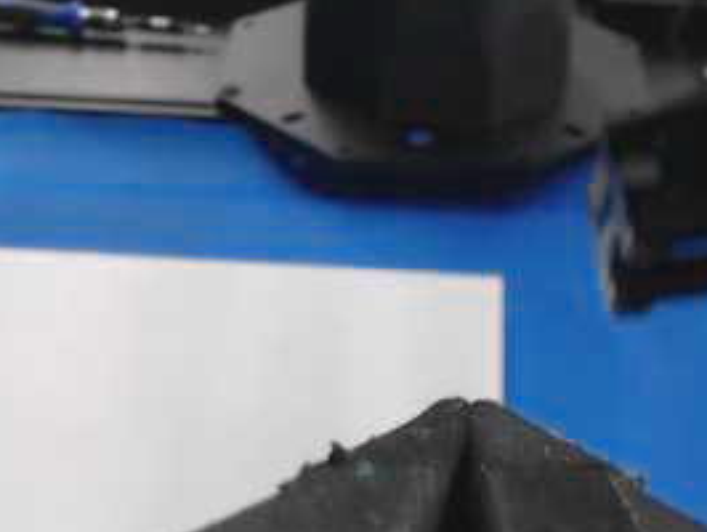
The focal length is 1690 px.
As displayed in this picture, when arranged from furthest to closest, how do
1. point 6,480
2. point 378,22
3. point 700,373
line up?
point 378,22 → point 700,373 → point 6,480

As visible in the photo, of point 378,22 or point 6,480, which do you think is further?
point 378,22

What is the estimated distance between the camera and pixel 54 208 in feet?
2.40

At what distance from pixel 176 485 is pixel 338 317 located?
12.1 cm

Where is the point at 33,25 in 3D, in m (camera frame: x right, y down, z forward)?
(-0.167, -0.125, 0.909)

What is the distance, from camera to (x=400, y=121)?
0.78 metres

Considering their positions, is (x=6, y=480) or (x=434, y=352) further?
(x=434, y=352)

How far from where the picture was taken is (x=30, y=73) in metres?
0.86

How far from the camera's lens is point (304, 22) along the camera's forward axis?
0.82 m

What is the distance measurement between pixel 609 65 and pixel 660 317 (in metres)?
0.21

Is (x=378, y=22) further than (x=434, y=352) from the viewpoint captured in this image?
Yes

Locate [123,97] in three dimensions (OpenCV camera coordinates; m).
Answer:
(-0.111, -0.081, 0.834)

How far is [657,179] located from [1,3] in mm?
563

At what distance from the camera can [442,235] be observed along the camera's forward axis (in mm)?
723

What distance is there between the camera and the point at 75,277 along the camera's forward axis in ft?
2.24

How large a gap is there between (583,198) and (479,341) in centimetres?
13.6

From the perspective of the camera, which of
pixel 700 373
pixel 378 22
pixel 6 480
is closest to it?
pixel 6 480

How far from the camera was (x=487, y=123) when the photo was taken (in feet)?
2.54

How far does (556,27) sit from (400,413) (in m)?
0.25

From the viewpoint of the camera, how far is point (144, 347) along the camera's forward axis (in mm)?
639

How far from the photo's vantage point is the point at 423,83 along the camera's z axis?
2.512 feet

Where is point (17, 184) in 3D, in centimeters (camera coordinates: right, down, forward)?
(-14.6, -3.5, 75.0)

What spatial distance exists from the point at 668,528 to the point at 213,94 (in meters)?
0.73
